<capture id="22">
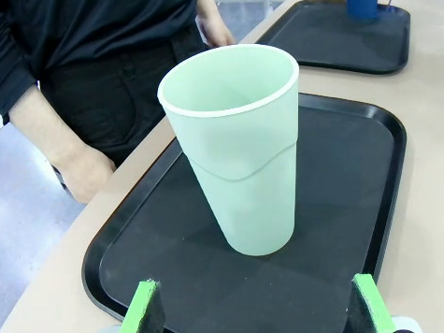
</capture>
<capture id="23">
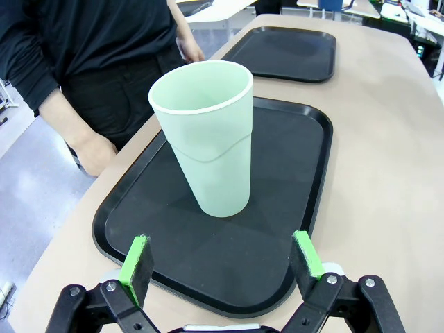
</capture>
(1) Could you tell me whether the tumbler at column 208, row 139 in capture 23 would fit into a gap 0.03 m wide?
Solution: No.
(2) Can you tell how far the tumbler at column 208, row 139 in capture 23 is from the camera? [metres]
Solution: 0.191 m.
